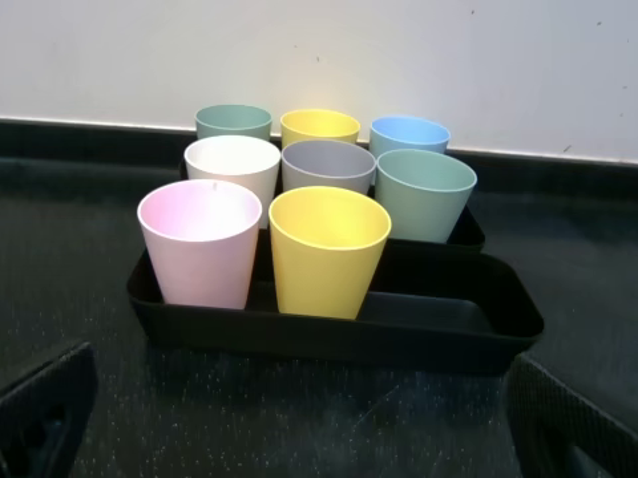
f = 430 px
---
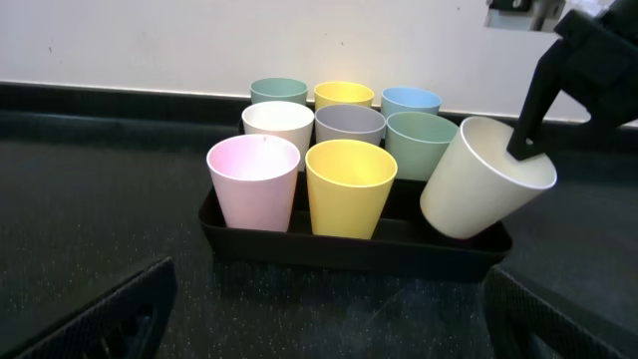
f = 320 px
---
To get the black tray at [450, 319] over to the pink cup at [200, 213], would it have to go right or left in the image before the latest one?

left

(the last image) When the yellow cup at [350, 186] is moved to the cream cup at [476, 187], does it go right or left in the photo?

right

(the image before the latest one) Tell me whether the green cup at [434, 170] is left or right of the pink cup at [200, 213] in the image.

right

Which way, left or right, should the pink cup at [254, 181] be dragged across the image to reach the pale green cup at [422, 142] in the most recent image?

right

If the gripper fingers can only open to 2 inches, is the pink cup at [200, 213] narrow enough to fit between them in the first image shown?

no

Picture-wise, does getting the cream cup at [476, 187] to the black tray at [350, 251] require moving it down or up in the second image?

down

